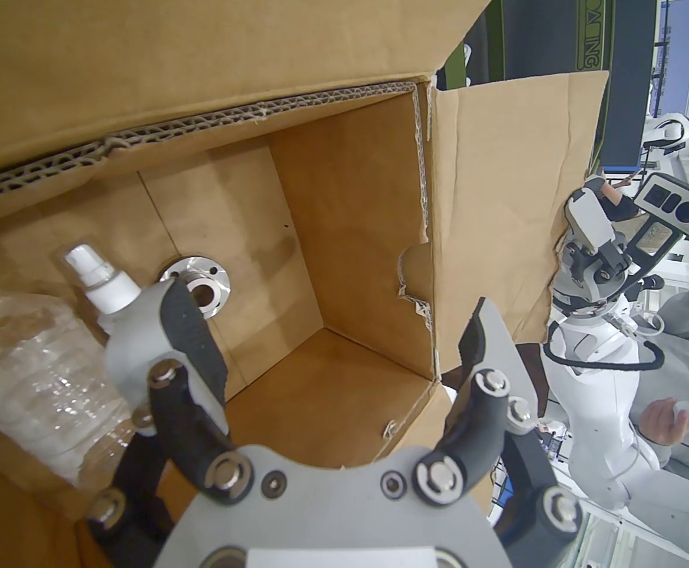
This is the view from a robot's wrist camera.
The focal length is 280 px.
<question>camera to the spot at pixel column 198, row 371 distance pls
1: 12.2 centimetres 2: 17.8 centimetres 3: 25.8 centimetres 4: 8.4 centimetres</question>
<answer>4: 8.4 centimetres</answer>
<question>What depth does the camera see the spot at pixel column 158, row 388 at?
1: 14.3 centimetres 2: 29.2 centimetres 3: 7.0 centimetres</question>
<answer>3: 7.0 centimetres</answer>
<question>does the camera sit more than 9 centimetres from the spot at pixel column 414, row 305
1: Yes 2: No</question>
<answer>1: Yes</answer>
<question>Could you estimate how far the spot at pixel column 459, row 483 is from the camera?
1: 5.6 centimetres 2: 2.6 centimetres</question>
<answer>1: 5.6 centimetres</answer>
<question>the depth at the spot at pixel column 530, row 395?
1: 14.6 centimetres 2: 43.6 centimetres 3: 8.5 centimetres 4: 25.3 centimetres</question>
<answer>3: 8.5 centimetres</answer>
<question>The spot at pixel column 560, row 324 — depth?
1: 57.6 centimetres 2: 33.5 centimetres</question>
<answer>2: 33.5 centimetres</answer>
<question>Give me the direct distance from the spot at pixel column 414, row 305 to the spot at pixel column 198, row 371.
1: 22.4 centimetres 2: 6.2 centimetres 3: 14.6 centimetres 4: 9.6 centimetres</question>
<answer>3: 14.6 centimetres</answer>
